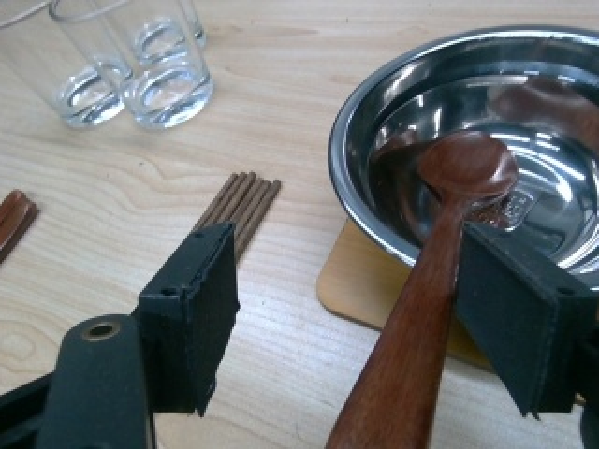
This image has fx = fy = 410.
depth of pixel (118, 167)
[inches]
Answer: 10.9 in
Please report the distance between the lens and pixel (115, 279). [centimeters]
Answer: 22.1 cm
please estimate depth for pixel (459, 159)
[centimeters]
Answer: 18.0 cm
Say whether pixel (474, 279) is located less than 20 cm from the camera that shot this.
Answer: yes
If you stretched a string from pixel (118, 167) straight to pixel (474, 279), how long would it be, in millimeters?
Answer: 252 mm
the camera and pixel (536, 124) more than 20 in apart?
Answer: no
